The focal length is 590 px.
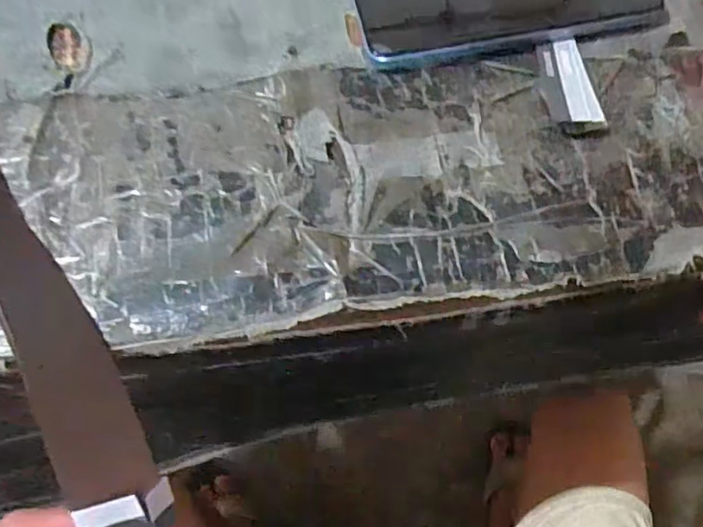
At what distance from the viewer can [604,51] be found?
322 mm

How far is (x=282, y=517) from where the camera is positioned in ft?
2.729

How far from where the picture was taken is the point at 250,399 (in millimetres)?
464

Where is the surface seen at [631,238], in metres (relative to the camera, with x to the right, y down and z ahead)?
(0.132, -0.011, 0.266)

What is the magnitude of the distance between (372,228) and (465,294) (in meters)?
0.053

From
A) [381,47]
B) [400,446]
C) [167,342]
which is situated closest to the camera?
[167,342]

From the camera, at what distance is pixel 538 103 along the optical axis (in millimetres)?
306

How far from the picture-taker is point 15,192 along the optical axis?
0.972ft

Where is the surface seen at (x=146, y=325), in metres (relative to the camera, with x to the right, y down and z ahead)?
(-0.088, 0.029, 0.265)

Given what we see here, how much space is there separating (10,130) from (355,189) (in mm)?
166

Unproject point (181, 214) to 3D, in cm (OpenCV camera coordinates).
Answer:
(-7.7, -2.0, 28.8)

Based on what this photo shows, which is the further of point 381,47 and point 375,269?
point 381,47

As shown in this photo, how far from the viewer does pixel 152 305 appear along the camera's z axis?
0.268 meters

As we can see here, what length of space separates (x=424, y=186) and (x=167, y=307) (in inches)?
5.10

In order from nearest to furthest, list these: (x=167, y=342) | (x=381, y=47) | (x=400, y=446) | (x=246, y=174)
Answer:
(x=167, y=342), (x=246, y=174), (x=381, y=47), (x=400, y=446)

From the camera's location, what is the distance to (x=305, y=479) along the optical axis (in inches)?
33.88

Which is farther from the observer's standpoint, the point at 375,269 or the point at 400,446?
the point at 400,446

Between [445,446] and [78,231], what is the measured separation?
2.401 feet

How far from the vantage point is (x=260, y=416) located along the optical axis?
18.53 inches

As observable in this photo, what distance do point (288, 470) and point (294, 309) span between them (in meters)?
0.663

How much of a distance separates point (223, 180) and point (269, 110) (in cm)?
4.5

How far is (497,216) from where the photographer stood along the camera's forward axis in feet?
0.906

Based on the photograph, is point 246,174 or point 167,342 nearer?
point 167,342
